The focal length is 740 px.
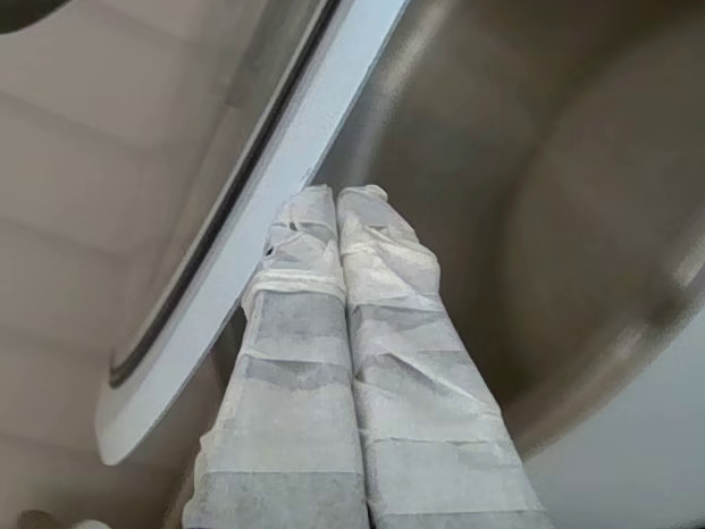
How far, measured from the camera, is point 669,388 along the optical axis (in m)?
0.18

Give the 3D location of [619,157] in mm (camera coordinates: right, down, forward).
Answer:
(106, -43, 309)

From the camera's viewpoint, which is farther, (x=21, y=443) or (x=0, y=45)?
(x=21, y=443)

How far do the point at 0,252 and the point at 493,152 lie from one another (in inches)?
12.55

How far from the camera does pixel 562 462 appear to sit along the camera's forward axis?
7.43 inches

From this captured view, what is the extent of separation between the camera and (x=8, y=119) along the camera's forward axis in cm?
44.2

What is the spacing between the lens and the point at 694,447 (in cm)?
20.0

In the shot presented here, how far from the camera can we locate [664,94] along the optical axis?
0.30 m

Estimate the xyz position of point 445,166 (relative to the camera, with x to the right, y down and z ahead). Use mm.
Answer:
(48, -52, 401)

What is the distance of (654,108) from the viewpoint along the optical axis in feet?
0.99

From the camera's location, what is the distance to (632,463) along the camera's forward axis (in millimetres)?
198

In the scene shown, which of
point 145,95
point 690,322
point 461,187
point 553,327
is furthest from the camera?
point 145,95

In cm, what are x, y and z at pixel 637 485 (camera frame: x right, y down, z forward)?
(7.5, 5.9, 20.8)

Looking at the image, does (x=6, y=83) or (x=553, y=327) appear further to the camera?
(x=6, y=83)

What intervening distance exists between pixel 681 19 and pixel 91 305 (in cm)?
39.3

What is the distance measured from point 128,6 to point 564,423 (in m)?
0.39

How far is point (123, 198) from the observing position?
49.0 centimetres

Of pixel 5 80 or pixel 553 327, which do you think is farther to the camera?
pixel 5 80

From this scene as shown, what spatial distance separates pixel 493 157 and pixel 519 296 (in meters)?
0.08

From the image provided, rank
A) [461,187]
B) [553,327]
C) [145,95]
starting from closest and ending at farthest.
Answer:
[553,327], [461,187], [145,95]

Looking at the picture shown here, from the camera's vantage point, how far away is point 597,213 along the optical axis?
12.07 inches

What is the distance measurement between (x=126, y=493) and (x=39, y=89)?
1.032ft

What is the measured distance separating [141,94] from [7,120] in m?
0.09
